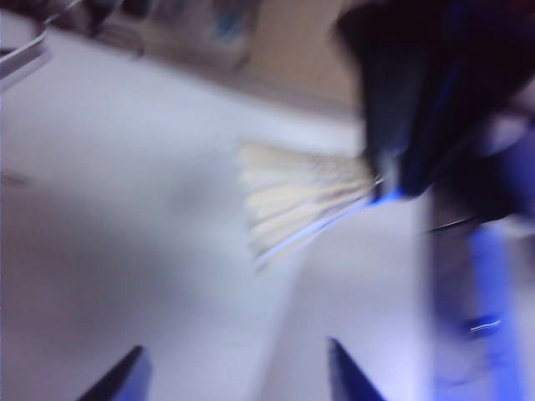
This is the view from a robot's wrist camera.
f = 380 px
- Measure the sideways offset of the shuttlecock from the jaws.
- 0.020 meters to the right.
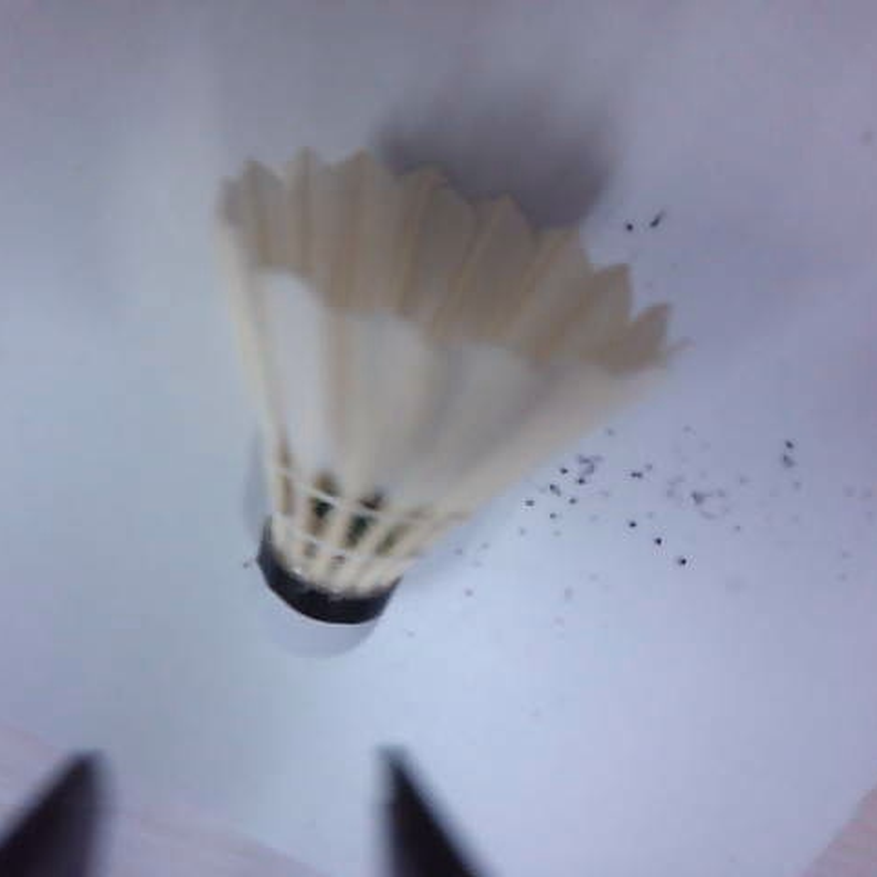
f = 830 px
- Measure the sideways offset of the badminton ball from the jaws.
- 0.017 meters to the right.
